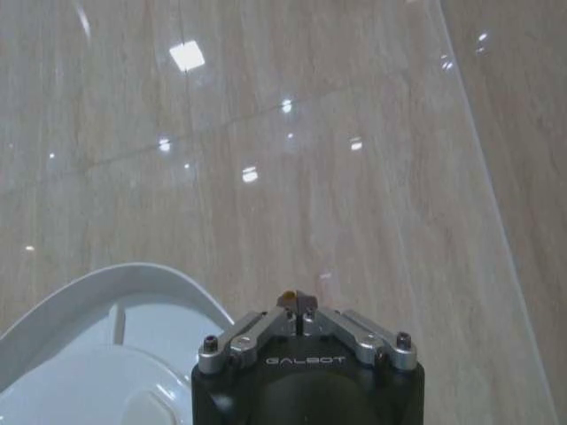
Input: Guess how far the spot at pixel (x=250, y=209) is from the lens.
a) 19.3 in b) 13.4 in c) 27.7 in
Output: c
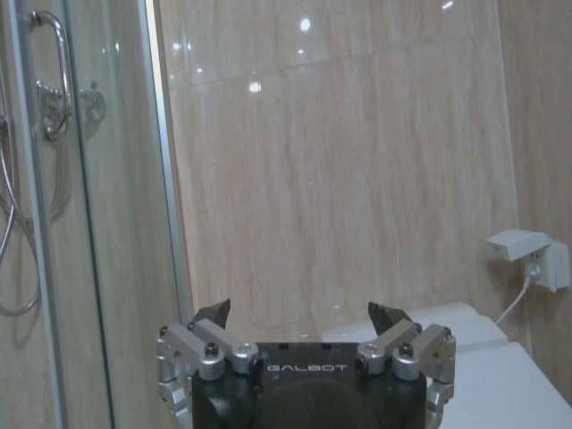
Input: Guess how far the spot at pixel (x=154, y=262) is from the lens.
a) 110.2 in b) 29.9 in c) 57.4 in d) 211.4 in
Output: b
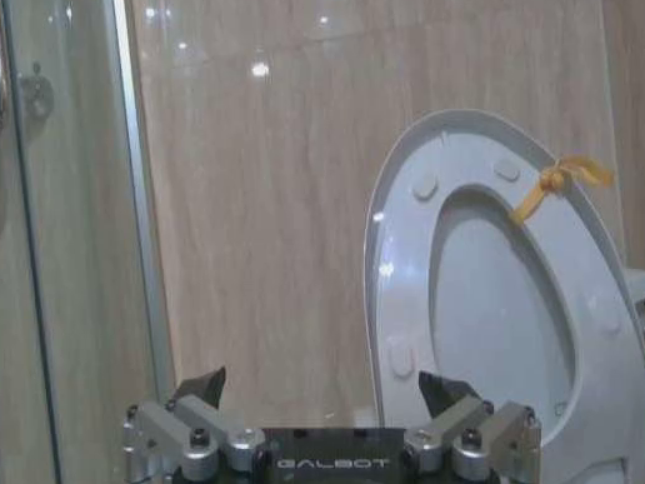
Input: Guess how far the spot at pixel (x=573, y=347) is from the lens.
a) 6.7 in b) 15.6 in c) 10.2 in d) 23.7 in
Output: d
